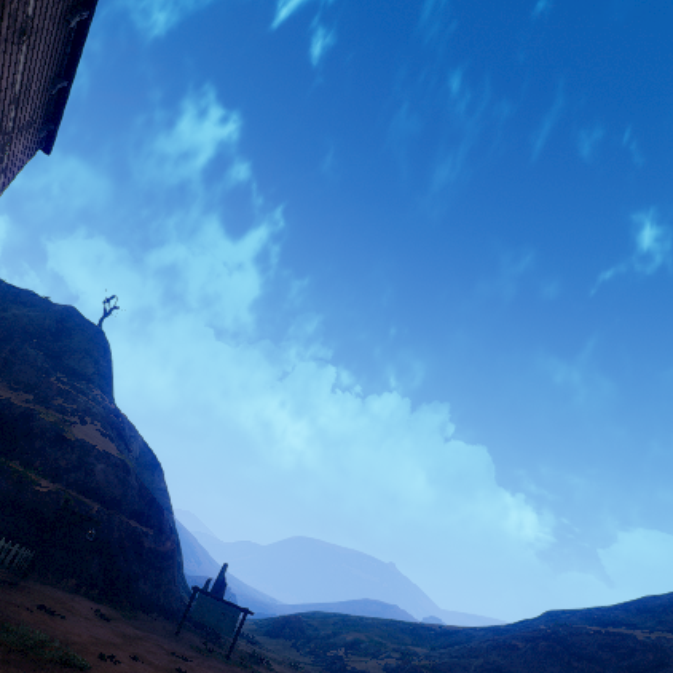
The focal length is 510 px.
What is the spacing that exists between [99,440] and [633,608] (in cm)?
4736

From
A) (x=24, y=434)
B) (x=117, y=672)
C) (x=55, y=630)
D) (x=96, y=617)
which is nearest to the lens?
(x=117, y=672)

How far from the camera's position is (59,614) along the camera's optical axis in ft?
43.4

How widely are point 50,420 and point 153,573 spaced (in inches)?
407

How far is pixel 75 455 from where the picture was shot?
84.0 ft

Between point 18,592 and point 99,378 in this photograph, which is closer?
point 18,592

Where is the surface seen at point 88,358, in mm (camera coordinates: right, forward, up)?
(-23317, 46160, -2285)

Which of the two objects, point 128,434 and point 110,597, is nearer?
point 110,597

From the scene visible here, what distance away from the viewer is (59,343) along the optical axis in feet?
147

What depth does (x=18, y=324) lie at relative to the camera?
42.3 meters

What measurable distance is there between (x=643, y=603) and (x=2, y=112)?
2221 inches

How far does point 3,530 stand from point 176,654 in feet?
28.5

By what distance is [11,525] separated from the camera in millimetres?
18502

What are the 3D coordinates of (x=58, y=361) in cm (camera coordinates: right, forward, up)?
(-2386, 4190, -234)

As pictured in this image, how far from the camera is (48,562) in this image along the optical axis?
1857cm

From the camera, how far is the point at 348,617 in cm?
5744

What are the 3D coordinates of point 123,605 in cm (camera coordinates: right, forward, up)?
(-957, 2076, -1210)

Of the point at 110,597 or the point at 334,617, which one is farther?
the point at 334,617

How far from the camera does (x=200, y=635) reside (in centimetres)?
2380

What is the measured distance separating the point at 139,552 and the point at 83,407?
14843mm

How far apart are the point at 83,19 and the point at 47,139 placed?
448cm

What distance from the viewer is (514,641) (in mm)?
36114

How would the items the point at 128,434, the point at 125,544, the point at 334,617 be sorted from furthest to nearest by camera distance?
the point at 334,617 → the point at 128,434 → the point at 125,544
